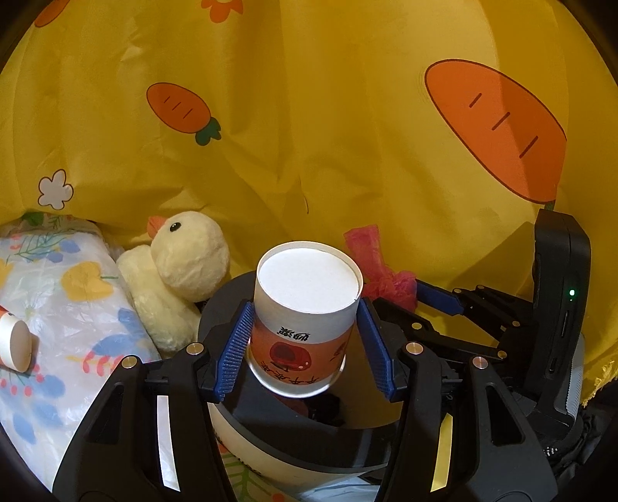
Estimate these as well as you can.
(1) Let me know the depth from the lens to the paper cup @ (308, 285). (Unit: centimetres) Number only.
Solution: 11
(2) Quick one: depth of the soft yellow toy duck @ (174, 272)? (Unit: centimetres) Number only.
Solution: 28
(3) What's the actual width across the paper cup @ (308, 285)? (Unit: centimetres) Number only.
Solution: 5
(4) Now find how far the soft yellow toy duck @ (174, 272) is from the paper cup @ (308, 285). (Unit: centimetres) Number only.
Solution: 25
